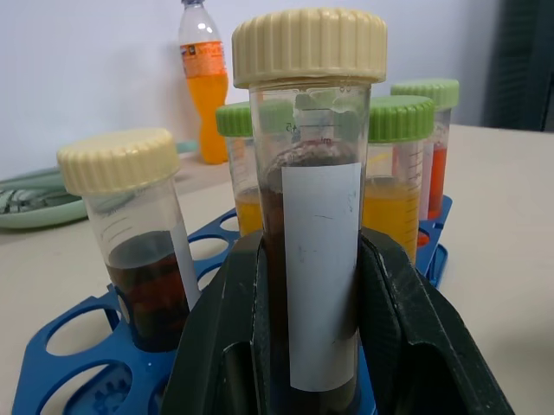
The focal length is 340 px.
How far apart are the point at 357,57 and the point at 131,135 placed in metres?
0.077

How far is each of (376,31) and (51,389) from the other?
14.6 cm

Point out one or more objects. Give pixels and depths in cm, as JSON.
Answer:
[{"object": "cream cap", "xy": [310, 50], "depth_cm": 6.4}]

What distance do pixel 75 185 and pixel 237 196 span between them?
8.2cm

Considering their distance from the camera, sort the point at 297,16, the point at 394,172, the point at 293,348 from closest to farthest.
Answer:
the point at 297,16 < the point at 293,348 < the point at 394,172

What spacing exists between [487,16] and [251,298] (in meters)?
1.147

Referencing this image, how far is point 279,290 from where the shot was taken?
82mm

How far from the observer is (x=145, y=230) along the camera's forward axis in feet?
0.372

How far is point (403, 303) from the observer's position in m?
0.062

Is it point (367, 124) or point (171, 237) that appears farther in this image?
point (171, 237)

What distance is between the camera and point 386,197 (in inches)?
5.29

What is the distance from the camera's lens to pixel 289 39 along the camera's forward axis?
0.065m

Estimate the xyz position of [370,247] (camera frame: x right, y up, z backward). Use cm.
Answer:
(2.1, -0.9, -8.0)

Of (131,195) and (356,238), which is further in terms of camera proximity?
(131,195)

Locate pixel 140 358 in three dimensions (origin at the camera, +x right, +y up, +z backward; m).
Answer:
(-0.050, -0.055, -0.124)

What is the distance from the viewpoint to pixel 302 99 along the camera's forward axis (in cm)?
7.1

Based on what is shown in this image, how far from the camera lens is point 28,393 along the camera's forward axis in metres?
0.113

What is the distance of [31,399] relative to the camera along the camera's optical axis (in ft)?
0.364
